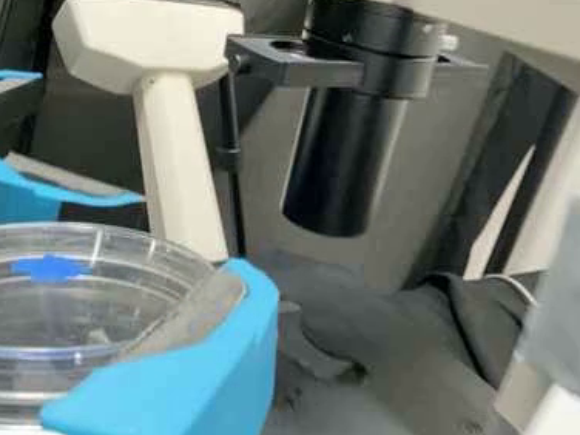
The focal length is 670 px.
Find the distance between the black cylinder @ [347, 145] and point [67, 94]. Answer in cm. ~68.5 cm
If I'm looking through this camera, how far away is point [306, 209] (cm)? ~30.5 cm
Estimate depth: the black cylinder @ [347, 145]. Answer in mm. ~290 mm
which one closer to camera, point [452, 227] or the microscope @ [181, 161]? The microscope @ [181, 161]
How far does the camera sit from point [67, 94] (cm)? ~88.0 cm
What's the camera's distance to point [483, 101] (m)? ~1.051 m
